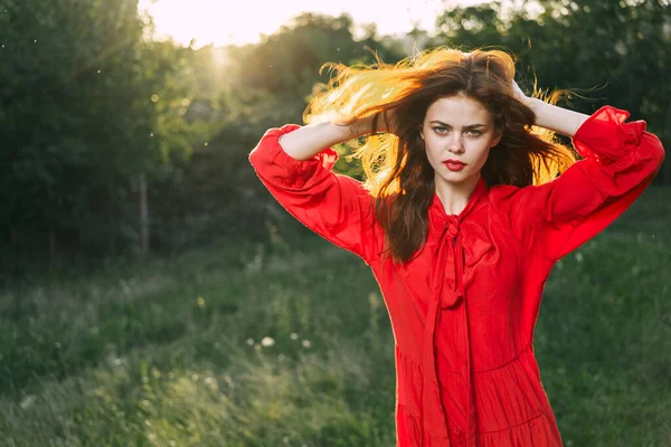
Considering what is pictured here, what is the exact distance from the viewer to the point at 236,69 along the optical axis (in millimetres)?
21062

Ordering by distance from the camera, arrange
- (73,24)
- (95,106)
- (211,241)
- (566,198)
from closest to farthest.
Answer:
(566,198) → (73,24) → (95,106) → (211,241)

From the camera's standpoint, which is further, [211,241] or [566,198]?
[211,241]

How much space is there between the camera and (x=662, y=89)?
4.90 meters

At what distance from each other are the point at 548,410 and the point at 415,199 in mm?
746

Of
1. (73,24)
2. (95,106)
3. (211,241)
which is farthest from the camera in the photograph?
(211,241)

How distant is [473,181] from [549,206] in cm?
24

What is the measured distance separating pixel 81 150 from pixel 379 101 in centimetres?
751

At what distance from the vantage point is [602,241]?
24.6 feet

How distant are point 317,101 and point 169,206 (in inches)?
468

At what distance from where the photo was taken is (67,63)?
777 cm

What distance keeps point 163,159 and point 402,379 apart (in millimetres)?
8848

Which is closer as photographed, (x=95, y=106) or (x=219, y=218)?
(x=95, y=106)

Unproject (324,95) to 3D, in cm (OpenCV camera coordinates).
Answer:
(-4, -43, 249)

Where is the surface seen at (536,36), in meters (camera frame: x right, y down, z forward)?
(1.37, -1.28, 5.02)

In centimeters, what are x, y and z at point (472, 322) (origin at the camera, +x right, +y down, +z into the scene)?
(40, 29, 212)

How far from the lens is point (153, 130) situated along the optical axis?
9.88 m

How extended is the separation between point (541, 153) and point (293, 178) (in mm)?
802

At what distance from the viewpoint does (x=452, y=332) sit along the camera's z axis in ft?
6.96

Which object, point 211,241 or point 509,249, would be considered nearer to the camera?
point 509,249

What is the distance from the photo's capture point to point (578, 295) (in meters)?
5.89

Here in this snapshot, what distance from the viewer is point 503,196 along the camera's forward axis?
2197 millimetres

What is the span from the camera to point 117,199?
11.4 meters
